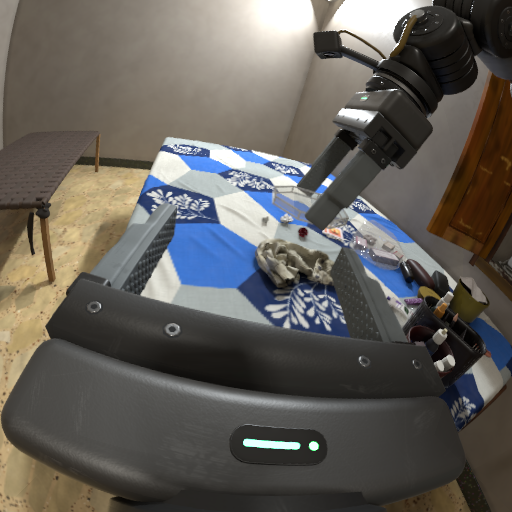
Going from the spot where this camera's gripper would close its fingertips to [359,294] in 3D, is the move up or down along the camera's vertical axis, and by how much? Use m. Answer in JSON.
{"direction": "down", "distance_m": 0.027}

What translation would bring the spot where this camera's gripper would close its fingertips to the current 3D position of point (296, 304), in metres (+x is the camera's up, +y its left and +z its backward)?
(-0.109, -0.082, -0.380)

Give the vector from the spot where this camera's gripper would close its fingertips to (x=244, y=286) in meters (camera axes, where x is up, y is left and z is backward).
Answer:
(-0.071, 0.025, -0.384)

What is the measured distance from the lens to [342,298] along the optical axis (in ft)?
0.446

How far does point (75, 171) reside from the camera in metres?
2.182

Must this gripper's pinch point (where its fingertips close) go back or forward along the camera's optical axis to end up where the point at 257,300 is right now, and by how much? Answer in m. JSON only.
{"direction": "forward", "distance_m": 0.362}

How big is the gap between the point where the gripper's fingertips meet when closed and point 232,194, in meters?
0.831

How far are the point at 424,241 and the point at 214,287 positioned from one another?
1.105 m

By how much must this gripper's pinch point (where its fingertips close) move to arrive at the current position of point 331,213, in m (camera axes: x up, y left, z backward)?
(0.026, -0.061, -0.058)

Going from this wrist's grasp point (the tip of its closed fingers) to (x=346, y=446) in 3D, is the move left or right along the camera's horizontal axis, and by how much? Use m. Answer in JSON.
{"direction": "right", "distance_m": 0.017}

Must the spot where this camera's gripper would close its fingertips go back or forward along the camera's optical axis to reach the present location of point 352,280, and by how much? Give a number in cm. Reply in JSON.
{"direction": "back", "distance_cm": 2.3}

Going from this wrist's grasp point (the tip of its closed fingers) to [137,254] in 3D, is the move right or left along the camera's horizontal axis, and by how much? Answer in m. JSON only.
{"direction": "left", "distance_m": 0.048}

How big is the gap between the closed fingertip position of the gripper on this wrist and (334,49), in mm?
191

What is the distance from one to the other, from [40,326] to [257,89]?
2722 millimetres

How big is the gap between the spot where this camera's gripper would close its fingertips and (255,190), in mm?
943

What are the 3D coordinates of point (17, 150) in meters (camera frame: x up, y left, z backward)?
(0.778, 1.759, -1.270)

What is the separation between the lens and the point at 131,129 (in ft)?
7.606

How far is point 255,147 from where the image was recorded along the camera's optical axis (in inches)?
109.00

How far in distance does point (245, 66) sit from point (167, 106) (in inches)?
35.18

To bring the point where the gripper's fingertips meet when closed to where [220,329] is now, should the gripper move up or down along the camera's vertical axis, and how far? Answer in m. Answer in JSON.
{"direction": "down", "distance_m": 0.027}
